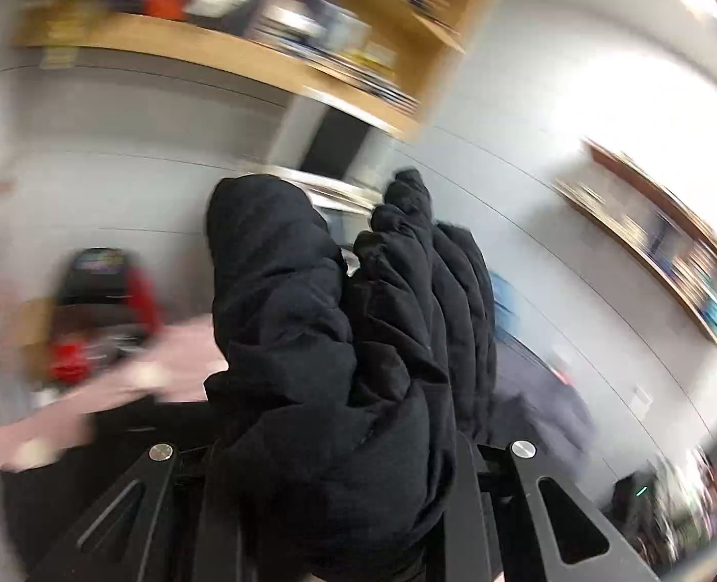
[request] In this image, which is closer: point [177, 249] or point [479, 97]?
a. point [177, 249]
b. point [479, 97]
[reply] a
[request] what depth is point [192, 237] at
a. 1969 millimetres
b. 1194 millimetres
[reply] b
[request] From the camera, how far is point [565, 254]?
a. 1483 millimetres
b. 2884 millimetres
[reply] a
